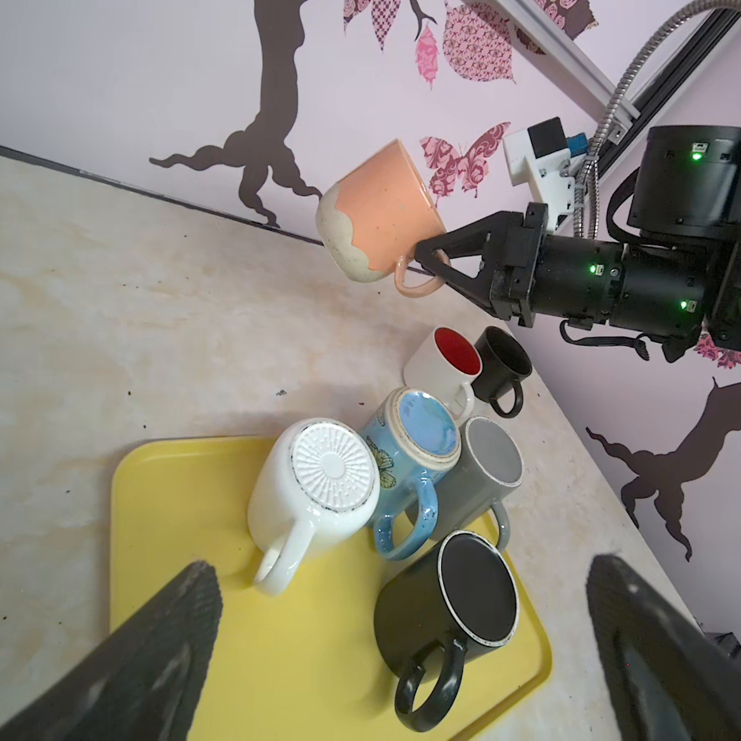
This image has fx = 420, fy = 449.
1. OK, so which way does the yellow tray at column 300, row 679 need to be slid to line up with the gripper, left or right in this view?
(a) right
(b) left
a
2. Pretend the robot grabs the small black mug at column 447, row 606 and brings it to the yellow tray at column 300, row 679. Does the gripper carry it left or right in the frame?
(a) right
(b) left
b
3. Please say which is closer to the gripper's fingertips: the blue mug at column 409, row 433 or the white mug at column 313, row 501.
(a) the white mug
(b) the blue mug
a
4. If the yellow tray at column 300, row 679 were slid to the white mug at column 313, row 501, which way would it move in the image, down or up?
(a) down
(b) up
b
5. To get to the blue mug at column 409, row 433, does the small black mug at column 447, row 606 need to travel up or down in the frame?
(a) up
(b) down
a
